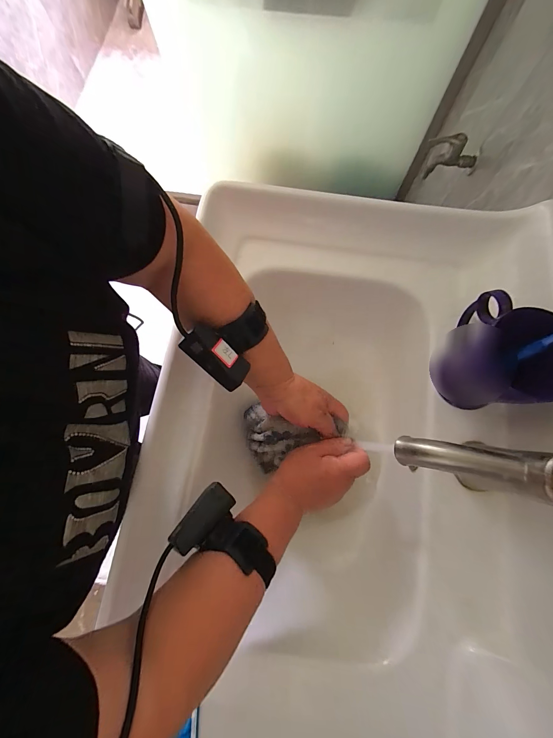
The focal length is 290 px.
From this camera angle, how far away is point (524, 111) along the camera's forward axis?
0.486 meters

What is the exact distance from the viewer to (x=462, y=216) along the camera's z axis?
1.317ft

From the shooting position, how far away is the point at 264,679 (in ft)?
1.277

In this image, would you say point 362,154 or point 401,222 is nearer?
point 401,222

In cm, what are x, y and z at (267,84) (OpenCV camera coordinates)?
(-2.8, -91.7, 94.0)

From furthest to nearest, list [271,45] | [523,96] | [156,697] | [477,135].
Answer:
[271,45]
[477,135]
[523,96]
[156,697]

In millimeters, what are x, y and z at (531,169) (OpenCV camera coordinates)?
(380, -297, 434)

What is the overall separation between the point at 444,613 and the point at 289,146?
1477 mm

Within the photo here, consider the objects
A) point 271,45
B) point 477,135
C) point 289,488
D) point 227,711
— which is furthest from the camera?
point 271,45

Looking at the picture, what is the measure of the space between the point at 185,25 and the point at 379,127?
2.245ft

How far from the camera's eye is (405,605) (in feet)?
1.173

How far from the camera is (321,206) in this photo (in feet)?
1.339

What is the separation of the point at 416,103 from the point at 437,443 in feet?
3.925

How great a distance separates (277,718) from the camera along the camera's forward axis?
1.171 ft

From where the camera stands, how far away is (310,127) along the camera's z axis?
110.9cm

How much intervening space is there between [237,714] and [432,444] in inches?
16.26

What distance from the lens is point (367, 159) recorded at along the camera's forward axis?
1.195 m

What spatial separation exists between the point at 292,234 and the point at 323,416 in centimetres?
27.1

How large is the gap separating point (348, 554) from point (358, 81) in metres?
1.293

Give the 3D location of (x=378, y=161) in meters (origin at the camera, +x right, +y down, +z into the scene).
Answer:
(0.423, -0.858, 1.209)

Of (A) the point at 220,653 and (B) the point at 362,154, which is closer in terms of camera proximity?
(A) the point at 220,653

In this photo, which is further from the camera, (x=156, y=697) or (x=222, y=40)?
(x=222, y=40)

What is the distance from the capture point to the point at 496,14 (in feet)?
1.801
